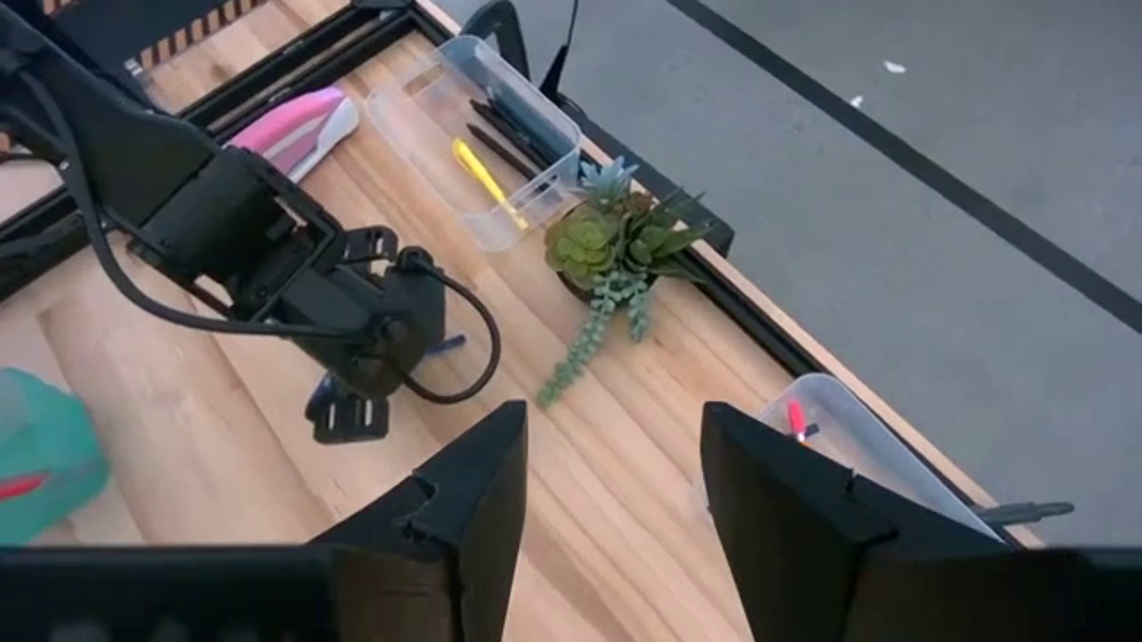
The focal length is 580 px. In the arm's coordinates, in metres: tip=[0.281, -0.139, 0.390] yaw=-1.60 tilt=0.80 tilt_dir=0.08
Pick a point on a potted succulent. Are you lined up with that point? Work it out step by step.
Potted succulent: at (616, 243)
Where the gripper would land if lowered straight down: (633, 553)
Error right in the picture ≈ -0.002 m
Error up in the picture ≈ 0.240 m
Picture right, in the arm's axes = (cos(yaw), sin(yaw)) = (cos(-1.60), sin(-1.60)) = (-0.029, -1.000)
Picture up, in the arm's axes = (-sin(yaw), cos(yaw)) = (1.000, -0.029)
Move = error right × picture right + error up × picture up = -0.002 × (-0.029, -1.000) + 0.240 × (1.000, -0.029) = (0.240, -0.005) m
Goal = tip + move = (0.281, -0.139) + (0.240, -0.005) = (0.521, -0.144) m
Length of the move = √(0.240² + (-0.005)²) = 0.240 m
Lined up (within 0.02 m)? 0.240 ≥ 0.02, so no
